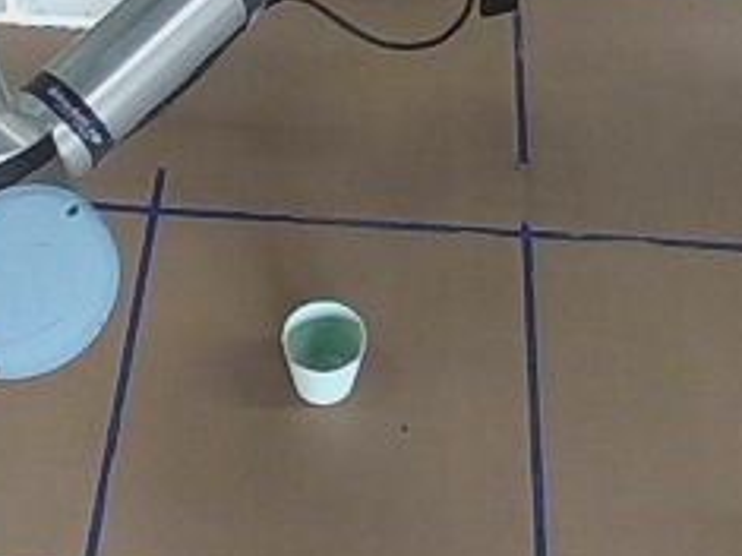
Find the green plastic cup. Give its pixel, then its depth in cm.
(323, 339), 112.5 cm
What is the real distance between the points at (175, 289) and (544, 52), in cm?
53.7
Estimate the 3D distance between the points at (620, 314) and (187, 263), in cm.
44.7
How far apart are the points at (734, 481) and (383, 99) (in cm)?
56.6
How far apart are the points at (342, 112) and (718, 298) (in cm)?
45.8
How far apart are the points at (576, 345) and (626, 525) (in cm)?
19.0
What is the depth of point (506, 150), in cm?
130.4
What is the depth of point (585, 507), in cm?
106.4
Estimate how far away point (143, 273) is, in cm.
120.7
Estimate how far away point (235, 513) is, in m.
1.060
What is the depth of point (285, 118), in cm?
133.8
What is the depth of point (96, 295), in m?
0.687
